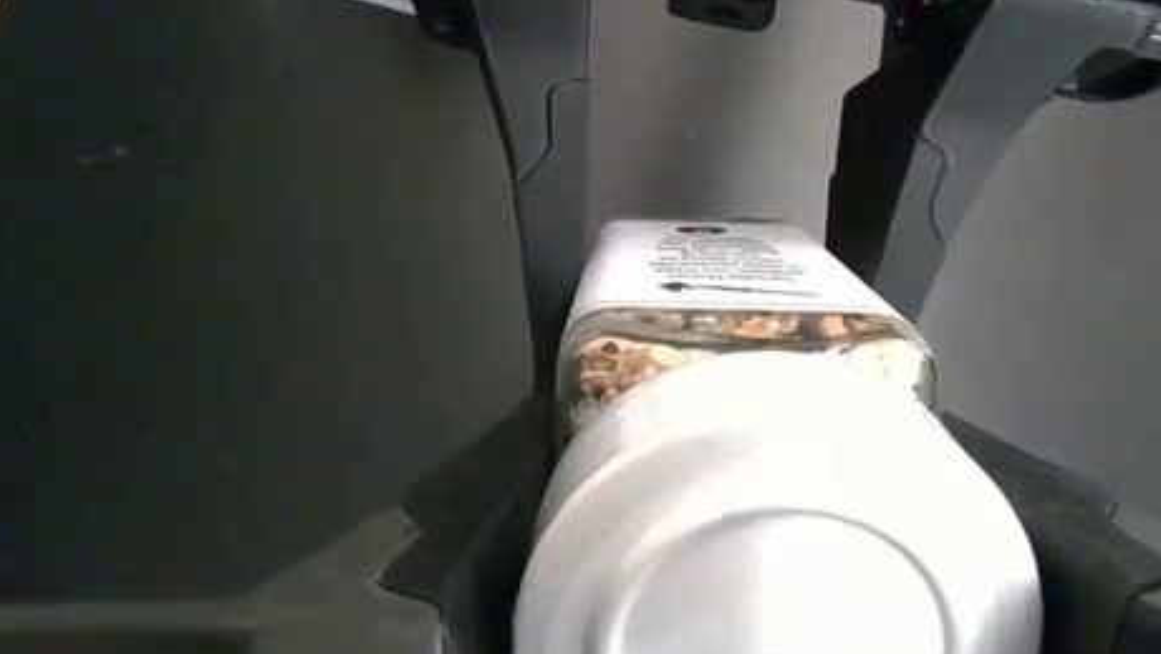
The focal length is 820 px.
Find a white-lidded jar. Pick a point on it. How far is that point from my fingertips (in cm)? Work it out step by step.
Where the fingertips would meet: at (734, 430), depth ≈ 10.9 cm
White-lidded jar: at (778, 594), depth ≈ 6.3 cm
Ahead = object depth - fingertip depth = 6.3 - 10.9 = -4.6 cm
Right of the fingertips ≈ -0.1 cm
Down from the fingertips ≈ 0.5 cm
Distance = √(ahead² + right² + down²) = √((-4.6)² + (-0.1)² + 0.5²) = 4.6 cm
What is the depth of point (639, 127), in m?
0.38
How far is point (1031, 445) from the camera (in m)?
0.34
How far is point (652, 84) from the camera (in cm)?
38.2
